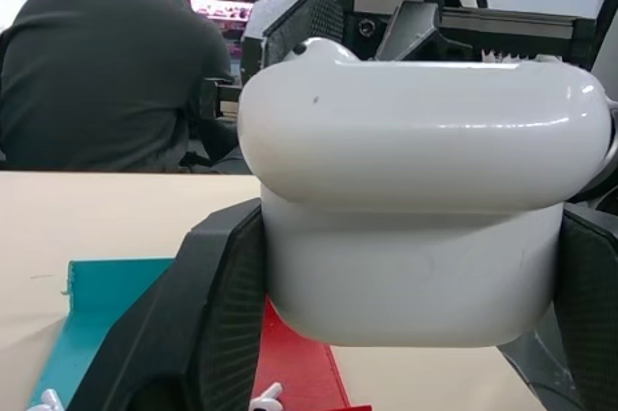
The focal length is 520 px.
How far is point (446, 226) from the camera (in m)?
0.082
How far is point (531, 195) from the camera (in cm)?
7.7
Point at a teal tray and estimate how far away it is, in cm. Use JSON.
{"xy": [72, 327], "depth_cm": 36.4}
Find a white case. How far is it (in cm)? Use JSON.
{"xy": [413, 196], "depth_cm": 7.7}
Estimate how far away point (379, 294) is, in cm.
8.4
